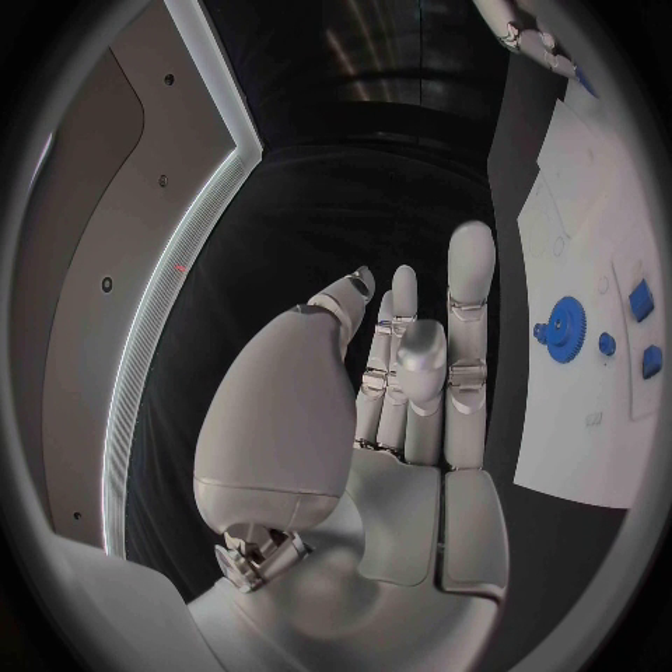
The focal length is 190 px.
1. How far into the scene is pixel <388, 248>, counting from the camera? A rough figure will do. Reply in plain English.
I'd say 67 centimetres.
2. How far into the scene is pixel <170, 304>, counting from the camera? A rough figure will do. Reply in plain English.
I'd say 102 centimetres.
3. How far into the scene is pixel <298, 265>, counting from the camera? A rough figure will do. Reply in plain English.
I'd say 78 centimetres.
